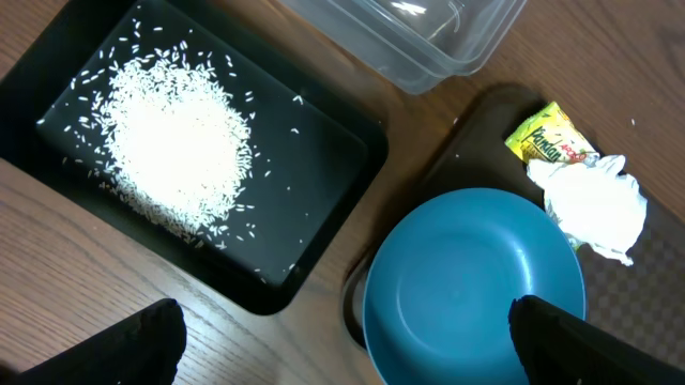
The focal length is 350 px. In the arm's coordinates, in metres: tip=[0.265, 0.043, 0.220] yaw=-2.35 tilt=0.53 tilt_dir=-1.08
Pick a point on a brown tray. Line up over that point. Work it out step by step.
Brown tray: at (636, 294)
Going straight down, the gripper lands at: (302, 240)
Gap right in the picture ≈ 0.356 m
Gap up in the picture ≈ -0.060 m
Picture right, in the arm's axes = (cos(yaw), sin(yaw)) = (cos(-2.35), sin(-2.35)) = (-0.703, -0.711)
Picture up, in the arm's axes = (-sin(yaw), cos(yaw)) = (0.711, -0.703)
Move = gap right · picture right + gap up · picture up = 0.356 · (-0.703, -0.711) + (-0.060) · (0.711, -0.703) = (-0.293, -0.211) m
Goal = tip + move = (0.265, 0.043) + (-0.293, -0.211) = (-0.028, -0.168) m
Length of the move = √((-0.293)² + (-0.211)²) = 0.361 m
Lined up before moving (within 0.02 m)? 0.361 ≥ 0.02, so no
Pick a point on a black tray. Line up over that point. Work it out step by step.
Black tray: at (324, 162)
Going straight down, the gripper lands at: (302, 240)
Gap right in the picture ≈ 0.020 m
Gap up in the picture ≈ 0.073 m
Picture right, in the arm's axes = (cos(yaw), sin(yaw)) = (cos(-2.35), sin(-2.35)) = (-0.703, -0.711)
Picture up, in the arm's axes = (-sin(yaw), cos(yaw)) = (0.711, -0.703)
Move = gap right · picture right + gap up · picture up = 0.020 · (-0.703, -0.711) + 0.073 · (0.711, -0.703) = (0.038, -0.066) m
Goal = tip + move = (0.265, 0.043) + (0.038, -0.066) = (0.303, -0.023) m
Length of the move = √(0.038² + (-0.066)²) = 0.076 m
Lined up before moving (within 0.02 m)? 0.076 ≥ 0.02, so no
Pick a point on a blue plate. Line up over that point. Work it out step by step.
Blue plate: at (476, 251)
Going straight down, the gripper lands at: (302, 240)
Gap right in the picture ≈ 0.170 m
Gap up in the picture ≈ -0.012 m
Picture right, in the arm's axes = (cos(yaw), sin(yaw)) = (cos(-2.35), sin(-2.35)) = (-0.703, -0.711)
Picture up, in the arm's axes = (-sin(yaw), cos(yaw)) = (0.711, -0.703)
Move = gap right · picture right + gap up · picture up = 0.170 · (-0.703, -0.711) + (-0.012) · (0.711, -0.703) = (-0.128, -0.112) m
Goal = tip + move = (0.265, 0.043) + (-0.128, -0.112) = (0.137, -0.069) m
Length of the move = √((-0.128)² + (-0.112)²) = 0.170 m
Lined up before moving (within 0.02 m)? 0.170 ≥ 0.02, so no
